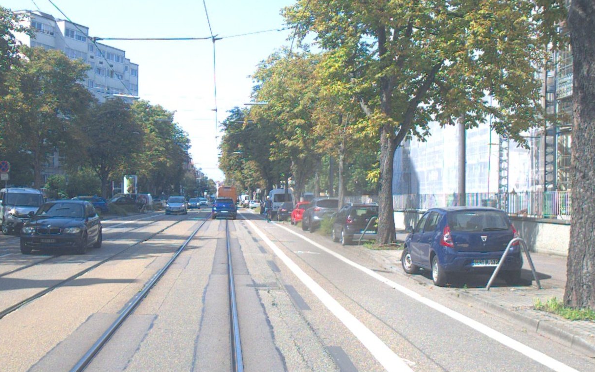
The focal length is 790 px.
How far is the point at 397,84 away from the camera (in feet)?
87.8

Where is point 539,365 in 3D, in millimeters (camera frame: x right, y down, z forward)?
(2429, 1727, 8130)

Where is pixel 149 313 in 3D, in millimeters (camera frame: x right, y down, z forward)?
(-2028, 1673, 10721)

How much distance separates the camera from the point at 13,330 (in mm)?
9117

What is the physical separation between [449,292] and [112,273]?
682 cm

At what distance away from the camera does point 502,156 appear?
3423 cm

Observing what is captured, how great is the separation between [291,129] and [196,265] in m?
27.3

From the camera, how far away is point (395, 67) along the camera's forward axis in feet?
78.9

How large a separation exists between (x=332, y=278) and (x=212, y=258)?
5.36m

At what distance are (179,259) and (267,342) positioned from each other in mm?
11964

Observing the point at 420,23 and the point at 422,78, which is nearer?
the point at 420,23

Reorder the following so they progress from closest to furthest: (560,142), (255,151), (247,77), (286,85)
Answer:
(560,142) < (286,85) < (247,77) < (255,151)

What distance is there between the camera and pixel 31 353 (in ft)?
25.3

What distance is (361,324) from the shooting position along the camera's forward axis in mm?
10246

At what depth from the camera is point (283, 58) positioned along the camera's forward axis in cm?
5631

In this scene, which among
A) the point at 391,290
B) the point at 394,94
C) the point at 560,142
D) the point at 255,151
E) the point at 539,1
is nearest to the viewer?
the point at 539,1

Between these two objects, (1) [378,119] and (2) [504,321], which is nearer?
(2) [504,321]

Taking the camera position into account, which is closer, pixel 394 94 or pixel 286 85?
pixel 394 94

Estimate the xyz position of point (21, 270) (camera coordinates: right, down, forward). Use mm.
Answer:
(-6004, 1763, 16816)

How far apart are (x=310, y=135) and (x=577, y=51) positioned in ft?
108

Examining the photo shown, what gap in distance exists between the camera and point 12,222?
30786 mm

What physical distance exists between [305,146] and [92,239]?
954 inches

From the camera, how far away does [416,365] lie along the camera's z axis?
25.6 feet
